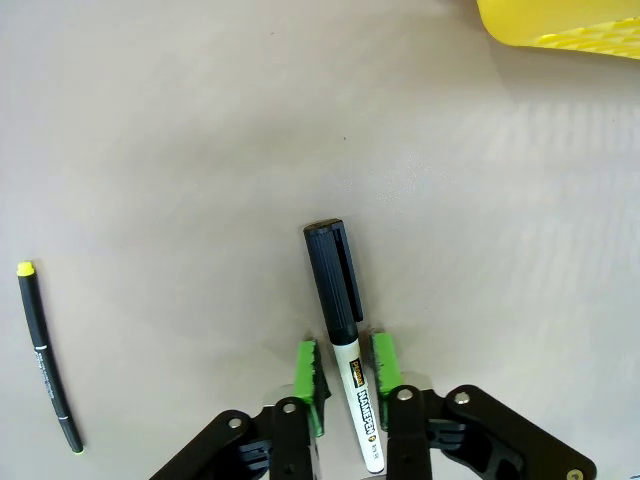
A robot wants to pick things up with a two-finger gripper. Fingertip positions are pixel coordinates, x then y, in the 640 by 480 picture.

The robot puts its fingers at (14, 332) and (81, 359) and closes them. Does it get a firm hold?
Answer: Yes

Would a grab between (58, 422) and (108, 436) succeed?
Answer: No

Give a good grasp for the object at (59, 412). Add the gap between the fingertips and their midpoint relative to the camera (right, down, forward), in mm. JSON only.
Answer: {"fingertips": [[32, 379], [82, 389]], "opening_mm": 46, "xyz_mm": [-162, 86, 169]}

